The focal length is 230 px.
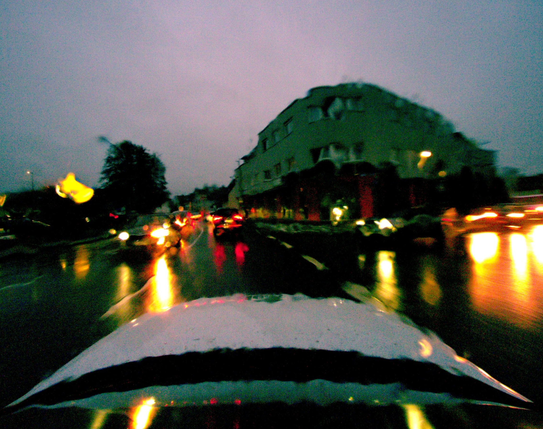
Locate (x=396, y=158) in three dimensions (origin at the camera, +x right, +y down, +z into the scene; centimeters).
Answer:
(1061, -478, 2019)

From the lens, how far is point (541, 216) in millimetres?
19623

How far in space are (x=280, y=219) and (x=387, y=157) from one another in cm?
1118

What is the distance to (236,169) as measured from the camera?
39742 mm

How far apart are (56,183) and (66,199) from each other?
2628 millimetres

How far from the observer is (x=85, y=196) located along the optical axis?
3200 centimetres

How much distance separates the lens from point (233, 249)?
13.3m

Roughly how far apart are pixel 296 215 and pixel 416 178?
11.4m

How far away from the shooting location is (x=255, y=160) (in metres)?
30.3

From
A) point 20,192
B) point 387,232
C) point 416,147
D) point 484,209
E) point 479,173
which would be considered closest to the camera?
point 387,232

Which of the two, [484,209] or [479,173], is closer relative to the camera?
[484,209]

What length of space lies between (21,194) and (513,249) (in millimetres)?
44515

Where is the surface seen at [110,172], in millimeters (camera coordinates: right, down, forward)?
(-30314, -7775, 41857)

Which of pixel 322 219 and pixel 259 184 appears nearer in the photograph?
pixel 322 219

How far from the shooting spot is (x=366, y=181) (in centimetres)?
1792

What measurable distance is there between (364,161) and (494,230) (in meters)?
9.36

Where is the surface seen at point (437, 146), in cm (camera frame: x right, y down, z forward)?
(1724, -708, 2486)

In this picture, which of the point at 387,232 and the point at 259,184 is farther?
the point at 259,184

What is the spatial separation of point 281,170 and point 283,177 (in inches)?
40.8

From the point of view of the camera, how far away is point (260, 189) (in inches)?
1150

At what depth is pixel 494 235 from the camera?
52.4 feet

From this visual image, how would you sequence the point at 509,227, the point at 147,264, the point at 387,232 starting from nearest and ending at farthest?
the point at 147,264 < the point at 387,232 < the point at 509,227

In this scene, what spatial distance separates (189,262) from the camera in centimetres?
676
